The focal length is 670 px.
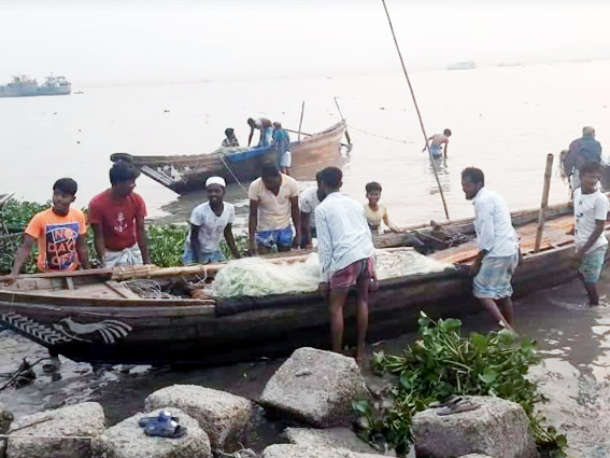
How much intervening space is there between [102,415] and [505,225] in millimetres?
3525

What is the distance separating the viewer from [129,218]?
5890 millimetres

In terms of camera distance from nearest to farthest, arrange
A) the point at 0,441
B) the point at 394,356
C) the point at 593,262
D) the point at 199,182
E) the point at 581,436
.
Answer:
the point at 0,441 < the point at 581,436 < the point at 394,356 < the point at 593,262 < the point at 199,182

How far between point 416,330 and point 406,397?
165 centimetres

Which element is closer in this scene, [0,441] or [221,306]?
[0,441]

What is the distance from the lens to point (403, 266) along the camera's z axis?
599cm

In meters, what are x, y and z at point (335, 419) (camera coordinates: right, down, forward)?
(0.19, 1.23, 4.35)

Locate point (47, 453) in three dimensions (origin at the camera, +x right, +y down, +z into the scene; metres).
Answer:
(-1.41, 1.22, 3.63)

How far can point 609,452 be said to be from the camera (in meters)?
4.37

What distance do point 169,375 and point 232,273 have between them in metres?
1.02

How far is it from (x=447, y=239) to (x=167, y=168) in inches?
325

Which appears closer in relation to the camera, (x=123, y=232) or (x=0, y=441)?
(x=0, y=441)

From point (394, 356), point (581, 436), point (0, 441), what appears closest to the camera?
point (0, 441)

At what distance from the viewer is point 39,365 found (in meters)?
5.82

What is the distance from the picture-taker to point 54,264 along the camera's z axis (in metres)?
5.45

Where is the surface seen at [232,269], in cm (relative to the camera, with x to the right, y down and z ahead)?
(-58, 33, 542)

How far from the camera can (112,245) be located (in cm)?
593

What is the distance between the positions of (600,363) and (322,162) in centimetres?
1448

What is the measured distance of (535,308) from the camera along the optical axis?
718cm

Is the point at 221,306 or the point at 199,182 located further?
the point at 199,182

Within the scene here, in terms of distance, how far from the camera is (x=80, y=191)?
19.0m

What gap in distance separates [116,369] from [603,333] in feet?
14.8

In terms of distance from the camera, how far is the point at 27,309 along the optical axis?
15.3 feet
